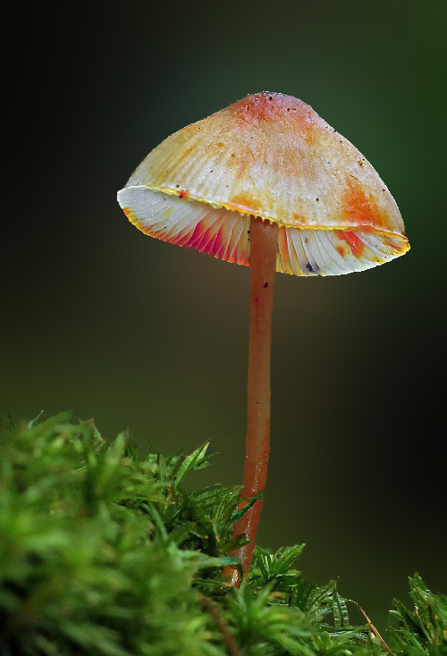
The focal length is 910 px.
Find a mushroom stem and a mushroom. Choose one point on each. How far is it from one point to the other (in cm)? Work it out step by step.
Mushroom stem: pixel (258, 382), depth: about 6.9 cm
Mushroom: pixel (265, 225), depth: about 7.2 cm
Gap in the image plane: about 1.2 cm
Depth gap = 7.2 - 6.9 = 0.3 cm
Straight-line distance = sqrt(gap in the image plane^2 + depth gap^2) = sqrt(1.2^2 + 0.3^2) = 1.2 cm
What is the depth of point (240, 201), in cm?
6.3
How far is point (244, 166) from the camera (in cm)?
6.4
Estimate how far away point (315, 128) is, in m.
0.067
